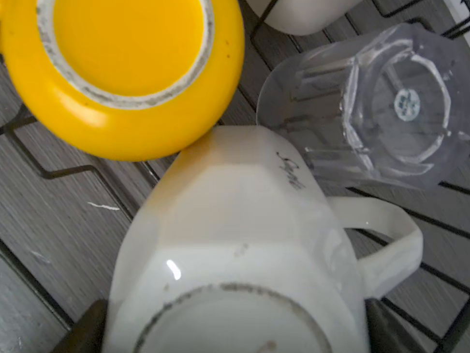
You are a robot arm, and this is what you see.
1. To bring the glossy yellow mug at column 111, row 21 into line with the stationary gripper, toward which side of the picture should it be moved?
right
2. Which way does the glossy yellow mug at column 111, row 21 have to go in the picture to reach the white mug at column 237, row 331? Up or down?
down
3. With the glossy yellow mug at column 111, row 21 as the goal, is the required motion of the white mug at column 237, row 331 to the left or to the right in the image?
left
